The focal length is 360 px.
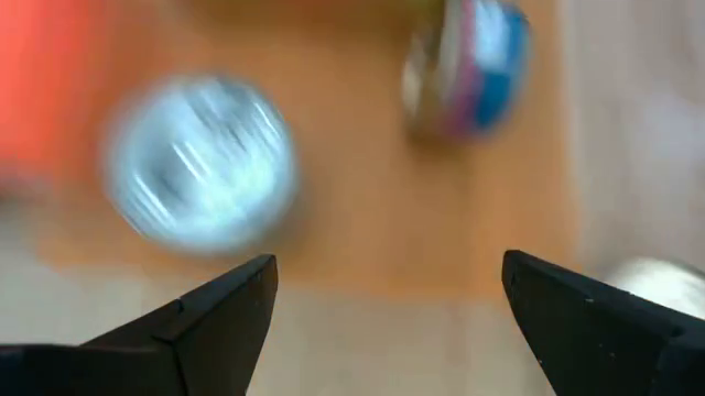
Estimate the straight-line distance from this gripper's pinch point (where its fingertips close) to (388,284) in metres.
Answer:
0.117

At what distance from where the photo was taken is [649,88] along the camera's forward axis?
265mm

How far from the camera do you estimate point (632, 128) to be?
0.255 m

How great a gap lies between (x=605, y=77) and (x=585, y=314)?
0.267m

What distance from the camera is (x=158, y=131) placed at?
6.75 inches

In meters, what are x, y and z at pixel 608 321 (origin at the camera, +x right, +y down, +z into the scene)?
(0.048, 0.023, 0.066)

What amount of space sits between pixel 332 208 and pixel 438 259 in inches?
2.98

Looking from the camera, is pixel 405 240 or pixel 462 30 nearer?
pixel 462 30

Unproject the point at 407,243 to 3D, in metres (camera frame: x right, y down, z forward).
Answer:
(0.033, 0.027, 0.228)

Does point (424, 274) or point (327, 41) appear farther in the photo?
point (327, 41)

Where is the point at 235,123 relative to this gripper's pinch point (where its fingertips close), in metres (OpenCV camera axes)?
(-0.069, -0.057, 0.065)

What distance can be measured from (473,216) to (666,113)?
171 millimetres

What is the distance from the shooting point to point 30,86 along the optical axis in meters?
0.250

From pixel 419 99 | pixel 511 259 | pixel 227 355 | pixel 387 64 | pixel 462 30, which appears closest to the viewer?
pixel 227 355

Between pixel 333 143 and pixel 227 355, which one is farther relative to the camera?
pixel 333 143

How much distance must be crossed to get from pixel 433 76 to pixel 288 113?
0.339 ft

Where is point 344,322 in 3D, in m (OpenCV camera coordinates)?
(-0.007, 0.073, 0.215)

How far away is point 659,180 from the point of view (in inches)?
9.63

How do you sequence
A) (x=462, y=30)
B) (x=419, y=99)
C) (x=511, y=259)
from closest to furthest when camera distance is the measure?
(x=511, y=259), (x=462, y=30), (x=419, y=99)

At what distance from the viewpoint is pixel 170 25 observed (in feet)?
0.864

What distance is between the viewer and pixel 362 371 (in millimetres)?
208

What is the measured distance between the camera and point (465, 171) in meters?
0.243

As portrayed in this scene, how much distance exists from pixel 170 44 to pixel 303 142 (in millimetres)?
126

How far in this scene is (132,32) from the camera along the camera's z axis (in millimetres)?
261

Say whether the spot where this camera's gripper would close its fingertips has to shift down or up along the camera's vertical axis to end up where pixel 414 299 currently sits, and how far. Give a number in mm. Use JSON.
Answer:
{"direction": "down", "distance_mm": 41}

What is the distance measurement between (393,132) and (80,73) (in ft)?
0.748

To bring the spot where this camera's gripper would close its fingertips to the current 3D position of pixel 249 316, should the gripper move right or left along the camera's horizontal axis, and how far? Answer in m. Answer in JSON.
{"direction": "left", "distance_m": 0.036}
